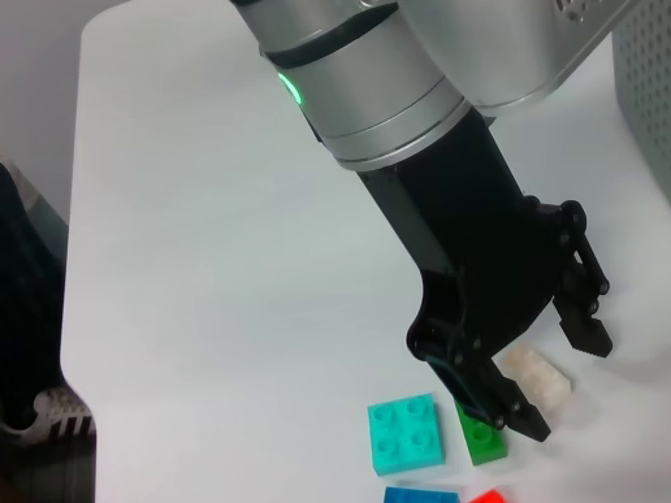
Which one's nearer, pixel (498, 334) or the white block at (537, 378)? pixel (498, 334)
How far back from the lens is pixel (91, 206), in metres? about 0.544 metres
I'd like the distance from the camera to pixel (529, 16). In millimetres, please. about 182 millimetres
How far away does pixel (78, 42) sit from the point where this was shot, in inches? about 30.7 inches
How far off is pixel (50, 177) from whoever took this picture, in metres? about 0.900 metres
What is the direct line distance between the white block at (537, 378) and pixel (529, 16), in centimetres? about 21.8 centimetres
